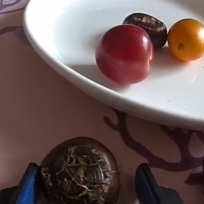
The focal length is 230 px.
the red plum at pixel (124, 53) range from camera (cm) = 13.5
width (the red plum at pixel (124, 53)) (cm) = 3.8
